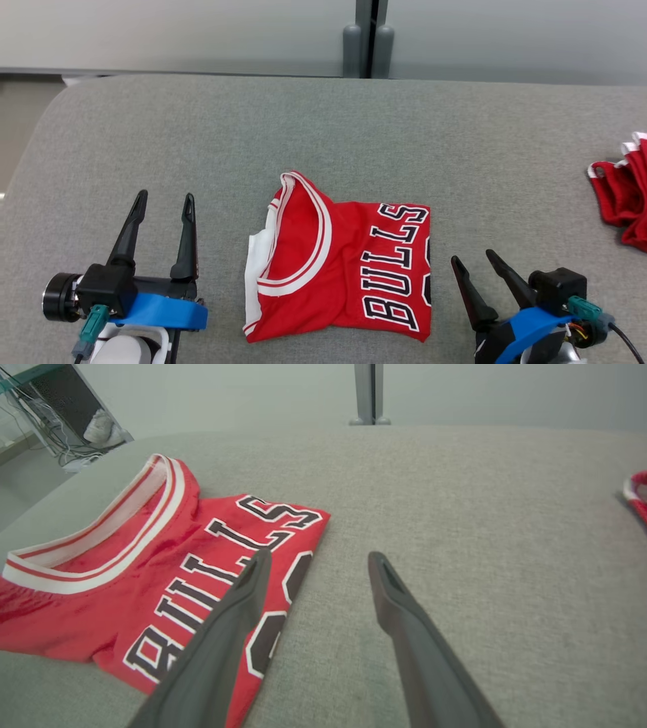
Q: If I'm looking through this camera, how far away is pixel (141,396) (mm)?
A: That's 828 mm.
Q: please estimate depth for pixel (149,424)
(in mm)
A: I'd say 920 mm.
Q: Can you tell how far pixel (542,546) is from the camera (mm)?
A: 167 mm, roughly.
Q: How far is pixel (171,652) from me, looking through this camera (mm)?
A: 141 mm or so.
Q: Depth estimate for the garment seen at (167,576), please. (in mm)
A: 176 mm, roughly.
